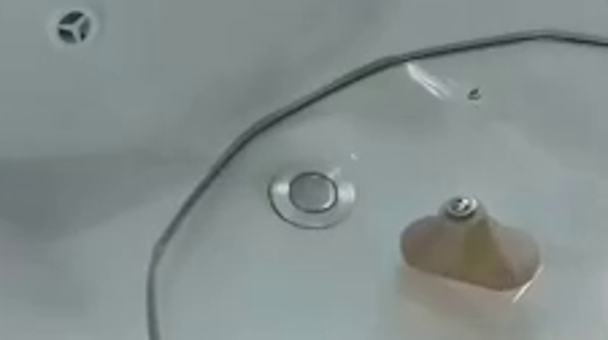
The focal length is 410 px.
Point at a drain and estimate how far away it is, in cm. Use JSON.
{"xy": [309, 195], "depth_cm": 28.2}
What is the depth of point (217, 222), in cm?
26.1
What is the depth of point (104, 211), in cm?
23.7
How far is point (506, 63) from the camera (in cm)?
29.2
